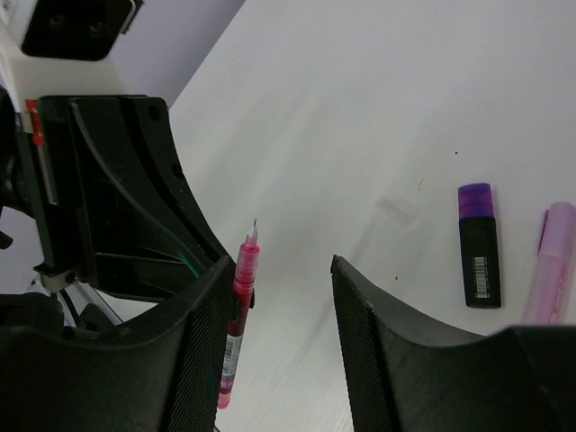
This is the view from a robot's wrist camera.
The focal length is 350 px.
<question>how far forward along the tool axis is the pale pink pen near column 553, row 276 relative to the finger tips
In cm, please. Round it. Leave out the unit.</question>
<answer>4</answer>
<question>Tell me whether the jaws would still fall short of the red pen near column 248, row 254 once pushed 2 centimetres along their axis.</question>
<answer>no</answer>
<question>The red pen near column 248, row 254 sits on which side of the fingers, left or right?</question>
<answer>left</answer>
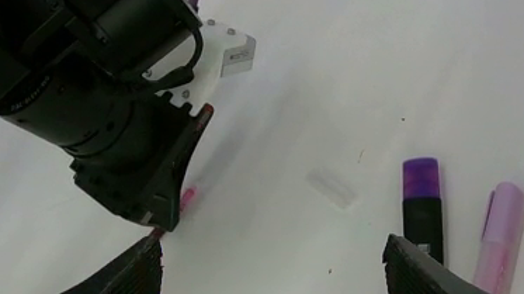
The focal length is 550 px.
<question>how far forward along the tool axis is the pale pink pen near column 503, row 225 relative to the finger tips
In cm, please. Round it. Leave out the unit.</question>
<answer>13</answer>
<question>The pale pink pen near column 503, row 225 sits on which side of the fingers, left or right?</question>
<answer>right</answer>
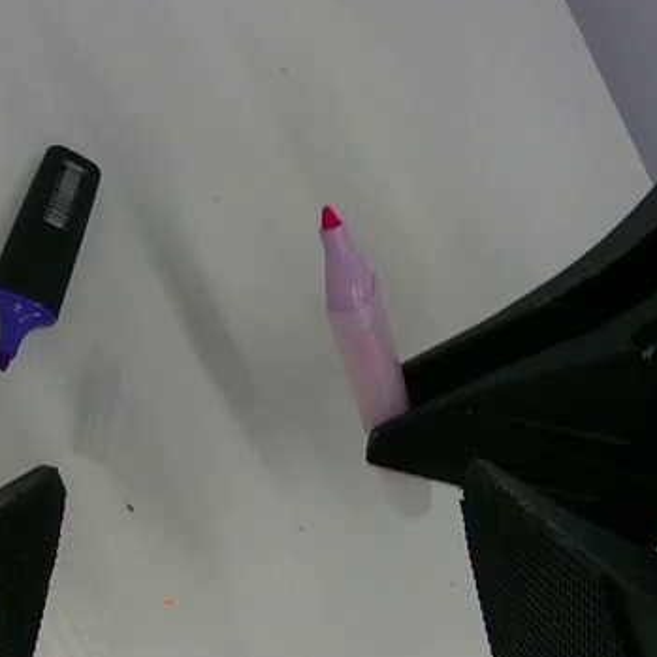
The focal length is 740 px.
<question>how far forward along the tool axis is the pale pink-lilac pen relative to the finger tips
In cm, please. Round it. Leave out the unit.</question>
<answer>6</answer>
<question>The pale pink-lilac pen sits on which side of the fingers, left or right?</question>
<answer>right</answer>
